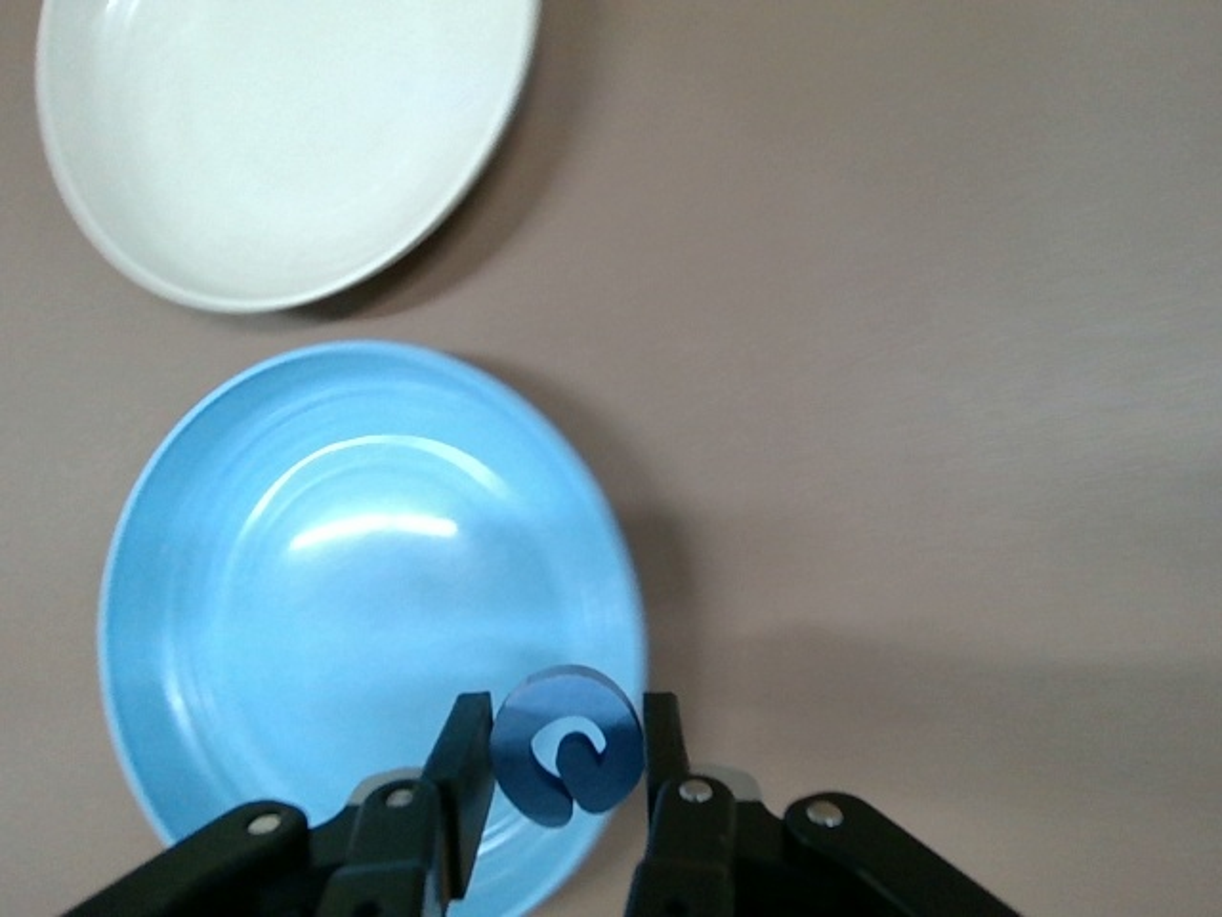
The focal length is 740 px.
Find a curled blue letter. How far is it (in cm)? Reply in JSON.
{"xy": [596, 778], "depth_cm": 14.8}
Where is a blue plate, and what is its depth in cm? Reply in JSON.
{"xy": [363, 539], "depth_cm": 26.7}
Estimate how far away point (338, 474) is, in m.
0.270
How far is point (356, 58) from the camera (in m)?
0.279
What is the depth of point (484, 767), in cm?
14.7
